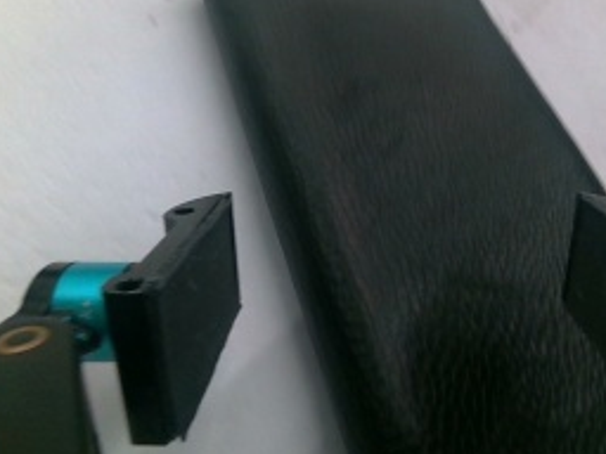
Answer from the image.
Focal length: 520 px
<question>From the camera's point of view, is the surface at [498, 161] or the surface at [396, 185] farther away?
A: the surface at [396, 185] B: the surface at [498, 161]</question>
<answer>B</answer>
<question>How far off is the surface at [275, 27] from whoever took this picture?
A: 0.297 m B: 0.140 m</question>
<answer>B</answer>
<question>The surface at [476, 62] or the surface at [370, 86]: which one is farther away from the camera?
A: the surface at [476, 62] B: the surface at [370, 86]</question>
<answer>A</answer>
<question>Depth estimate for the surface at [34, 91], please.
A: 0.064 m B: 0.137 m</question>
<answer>B</answer>
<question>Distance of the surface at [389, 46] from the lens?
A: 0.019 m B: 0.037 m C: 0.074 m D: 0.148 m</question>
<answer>D</answer>
